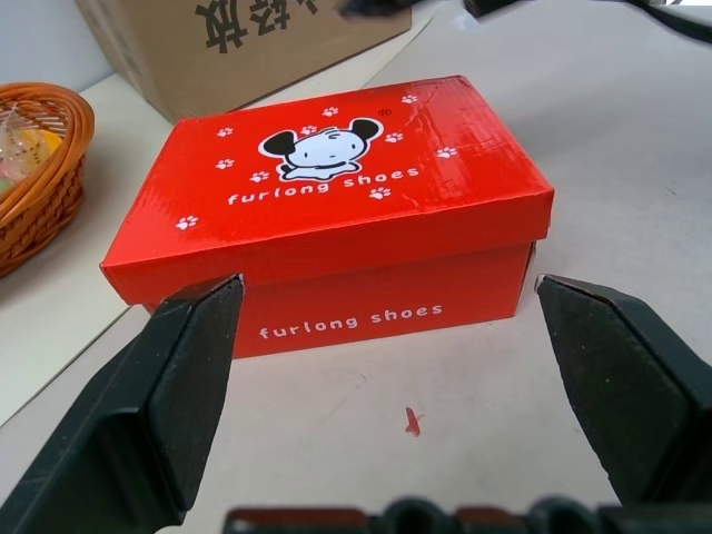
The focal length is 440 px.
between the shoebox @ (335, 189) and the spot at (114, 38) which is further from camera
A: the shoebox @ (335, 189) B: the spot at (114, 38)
B
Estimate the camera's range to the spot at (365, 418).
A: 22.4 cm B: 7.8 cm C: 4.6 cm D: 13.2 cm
A
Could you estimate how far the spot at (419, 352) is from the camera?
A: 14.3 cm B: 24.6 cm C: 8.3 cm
B
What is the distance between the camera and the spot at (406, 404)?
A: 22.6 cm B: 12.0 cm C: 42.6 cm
A
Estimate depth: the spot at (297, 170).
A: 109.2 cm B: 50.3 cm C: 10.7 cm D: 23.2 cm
D
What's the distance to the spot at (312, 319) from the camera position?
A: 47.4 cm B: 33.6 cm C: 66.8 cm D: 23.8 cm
D
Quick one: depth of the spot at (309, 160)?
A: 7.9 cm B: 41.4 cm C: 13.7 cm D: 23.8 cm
D
